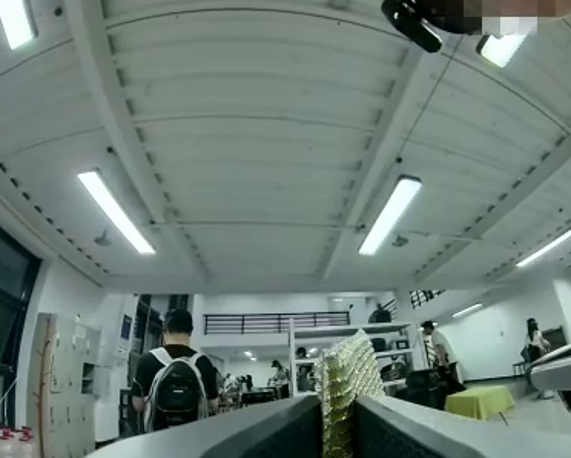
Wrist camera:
Q1. If I'm looking through this camera, how far away is the surface at (155, 109), in metres?
A1. Approx. 1.71 meters.

Q2. Compute the depth of the surface at (257, 246) in camera coordinates. [metres]
A2. Approx. 3.30 meters.

Q3. In terms of depth, which comes first from the camera: the surface at (149, 214) or the surface at (284, 119)?
A3. The surface at (284, 119).

Q4. Find the distance between the surface at (284, 119) and the surface at (347, 199). [metres]
A4. Approx. 1.10 meters.

Q5. Next: the surface at (347, 199) or the surface at (424, 271), which is closer to the camera?
A5. The surface at (347, 199).

